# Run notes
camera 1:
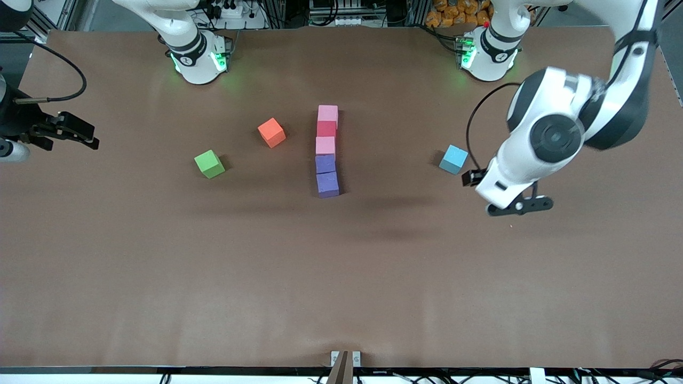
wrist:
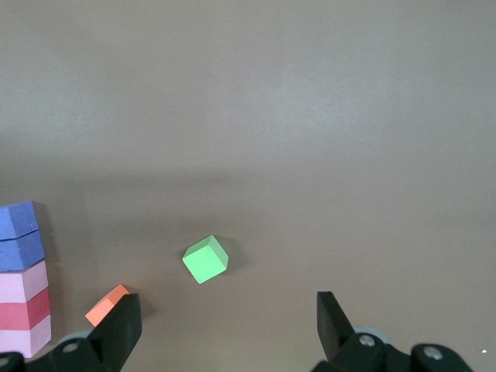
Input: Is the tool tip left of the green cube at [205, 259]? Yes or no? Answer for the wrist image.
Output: no
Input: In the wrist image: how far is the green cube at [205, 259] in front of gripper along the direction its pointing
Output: 379 mm
